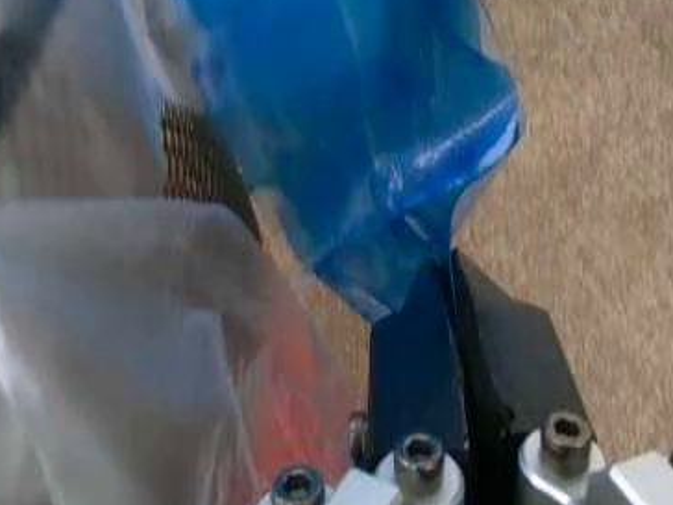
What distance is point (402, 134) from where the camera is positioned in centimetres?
11.5

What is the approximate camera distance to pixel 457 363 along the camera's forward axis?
0.107 m

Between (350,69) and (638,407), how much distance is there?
0.233 meters

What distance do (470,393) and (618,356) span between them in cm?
22.4

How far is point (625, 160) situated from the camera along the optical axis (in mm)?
340

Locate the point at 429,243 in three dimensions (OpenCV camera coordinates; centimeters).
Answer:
(1.9, -0.1, 12.1)

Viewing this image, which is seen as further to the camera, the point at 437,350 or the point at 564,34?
the point at 564,34

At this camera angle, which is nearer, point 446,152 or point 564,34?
point 446,152

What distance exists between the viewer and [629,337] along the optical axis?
296 mm

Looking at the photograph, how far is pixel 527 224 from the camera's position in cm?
34.3

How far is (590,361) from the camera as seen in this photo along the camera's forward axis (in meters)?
0.297

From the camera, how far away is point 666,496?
70mm

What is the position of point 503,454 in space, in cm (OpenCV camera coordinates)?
(2.7, 2.4, 9.4)

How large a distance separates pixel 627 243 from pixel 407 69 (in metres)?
0.252

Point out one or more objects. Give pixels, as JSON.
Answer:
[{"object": "bag", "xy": [337, 80]}]

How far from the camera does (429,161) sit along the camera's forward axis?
11.6cm

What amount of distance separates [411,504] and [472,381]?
3.2 cm

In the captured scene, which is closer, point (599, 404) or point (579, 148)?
point (599, 404)
